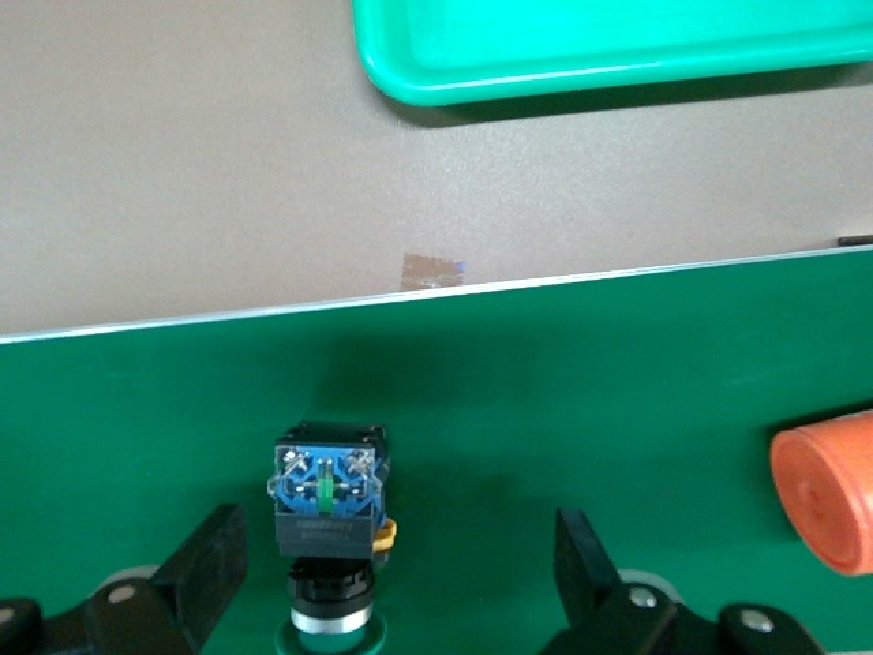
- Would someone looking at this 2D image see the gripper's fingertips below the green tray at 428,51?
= Yes
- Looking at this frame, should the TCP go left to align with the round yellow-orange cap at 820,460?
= No
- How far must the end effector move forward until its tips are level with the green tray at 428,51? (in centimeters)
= 9.6
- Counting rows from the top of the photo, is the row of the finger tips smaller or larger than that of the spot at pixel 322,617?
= Smaller
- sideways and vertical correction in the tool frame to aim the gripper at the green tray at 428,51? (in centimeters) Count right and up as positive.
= (0.7, 17.7)
